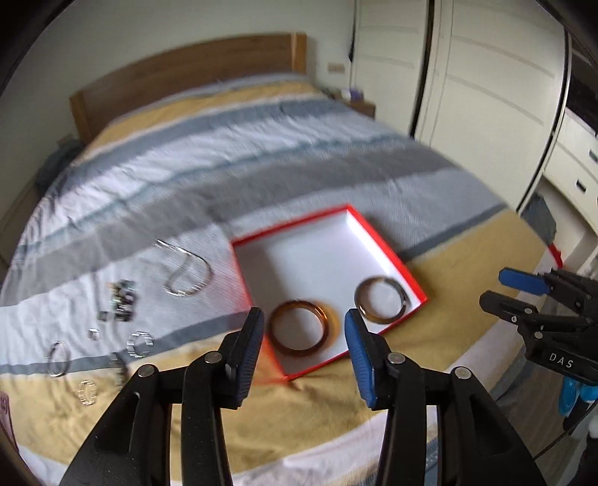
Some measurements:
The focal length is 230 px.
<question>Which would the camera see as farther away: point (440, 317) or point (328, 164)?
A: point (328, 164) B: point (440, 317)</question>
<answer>A</answer>
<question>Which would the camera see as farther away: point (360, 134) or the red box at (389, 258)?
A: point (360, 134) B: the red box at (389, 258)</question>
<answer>A</answer>
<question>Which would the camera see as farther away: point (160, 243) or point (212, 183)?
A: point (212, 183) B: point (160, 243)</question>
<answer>A</answer>
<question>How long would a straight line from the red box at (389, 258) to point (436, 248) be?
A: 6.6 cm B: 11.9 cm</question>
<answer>B</answer>
